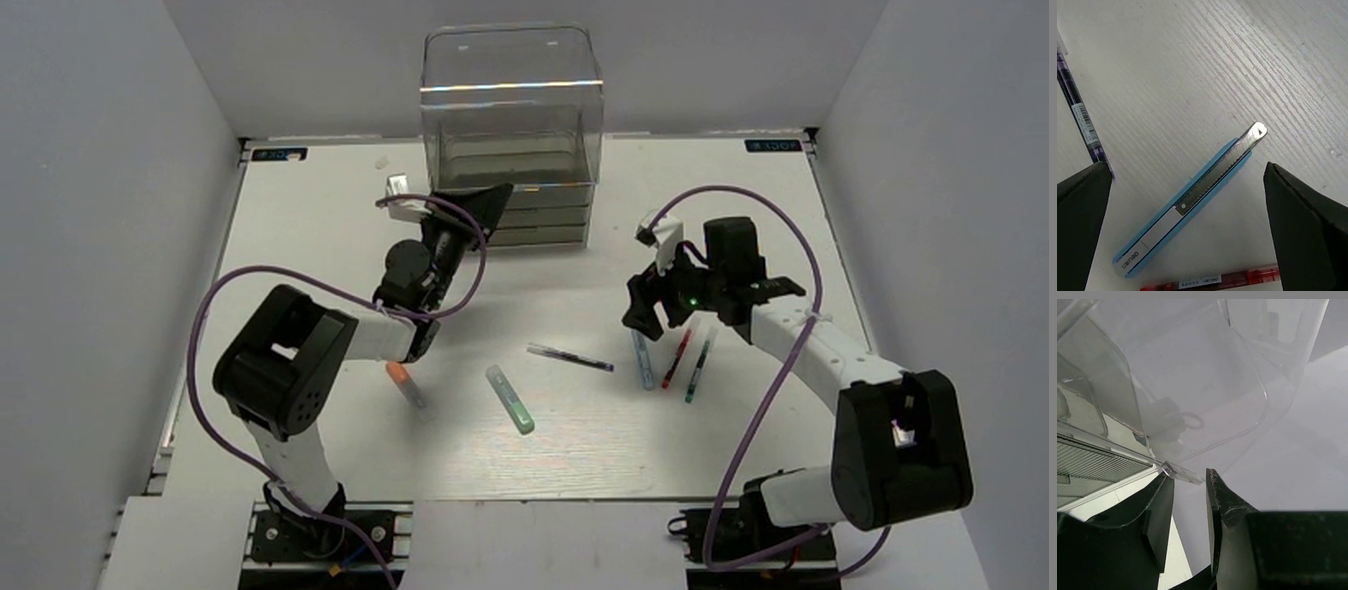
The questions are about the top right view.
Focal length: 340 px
Query: Are my fingertips within 7 centimeters of the slim light-blue pen at <1182, 213>? Yes or no?
Result: no
Query: What distance is the red pen at <1209, 285> from the camera at? In centimeters, please.
Result: Approximately 22.6 centimeters.
Query: Sideways adjustment for the red pen at <1209, 285>? In centimeters, please.
Result: 1.2 centimeters right.
